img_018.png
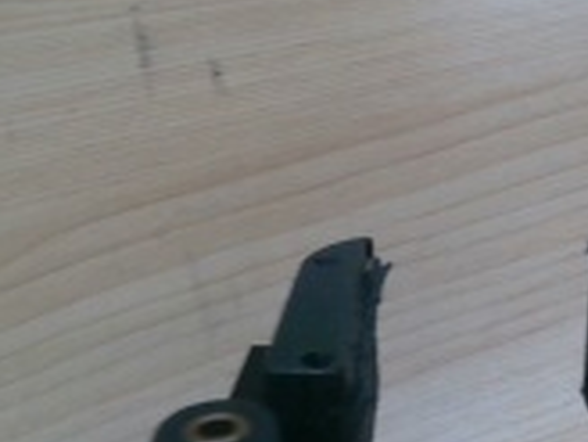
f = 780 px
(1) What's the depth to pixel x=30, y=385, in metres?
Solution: Approximately 0.202 m
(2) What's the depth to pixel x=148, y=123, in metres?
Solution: Approximately 0.245 m
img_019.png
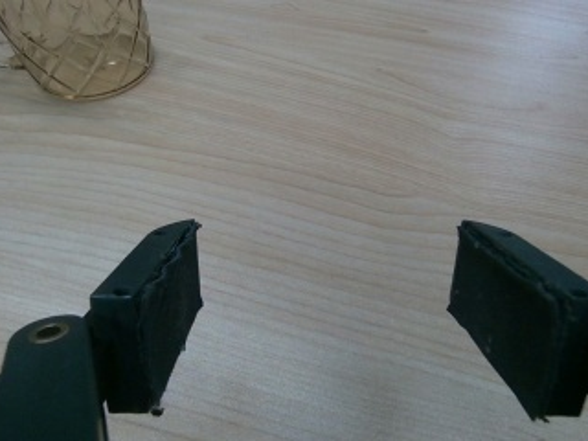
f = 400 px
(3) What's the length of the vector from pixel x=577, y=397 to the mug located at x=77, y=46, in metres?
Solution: Approximately 0.238 m
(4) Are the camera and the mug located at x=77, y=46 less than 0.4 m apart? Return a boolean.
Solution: True
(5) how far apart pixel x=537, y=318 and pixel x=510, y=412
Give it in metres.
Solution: Approximately 0.083 m
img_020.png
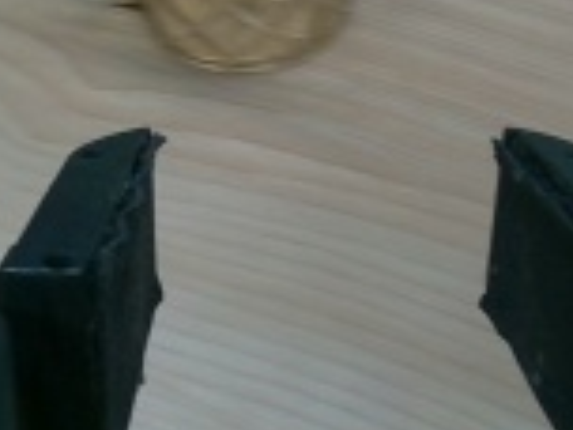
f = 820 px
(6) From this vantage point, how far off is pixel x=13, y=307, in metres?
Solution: Approximately 0.072 m
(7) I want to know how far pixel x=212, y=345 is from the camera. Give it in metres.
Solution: Approximately 0.195 m
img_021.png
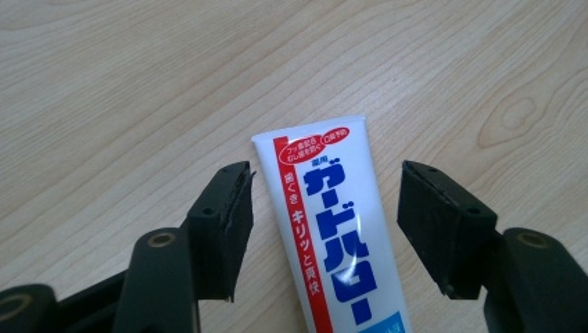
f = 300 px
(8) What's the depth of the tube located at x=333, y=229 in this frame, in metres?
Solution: Approximately 0.133 m
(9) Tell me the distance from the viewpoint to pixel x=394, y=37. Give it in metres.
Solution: Approximately 0.181 m
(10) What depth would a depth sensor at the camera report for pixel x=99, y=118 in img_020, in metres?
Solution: Approximately 0.239 m
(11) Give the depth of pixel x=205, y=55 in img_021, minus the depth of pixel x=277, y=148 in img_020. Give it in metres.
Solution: -0.052 m
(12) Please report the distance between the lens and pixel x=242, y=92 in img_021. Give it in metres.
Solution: Approximately 0.174 m
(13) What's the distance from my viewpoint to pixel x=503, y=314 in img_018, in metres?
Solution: Approximately 0.201 m
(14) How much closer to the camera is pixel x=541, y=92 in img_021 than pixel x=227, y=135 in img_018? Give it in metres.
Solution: 0.067 m
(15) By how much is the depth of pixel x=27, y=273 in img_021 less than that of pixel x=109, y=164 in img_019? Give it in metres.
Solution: 0.040 m
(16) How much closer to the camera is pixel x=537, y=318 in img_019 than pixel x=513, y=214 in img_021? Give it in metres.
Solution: 0.089 m
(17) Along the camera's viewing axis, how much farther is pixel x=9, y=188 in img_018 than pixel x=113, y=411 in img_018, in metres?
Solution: Approximately 0.040 m
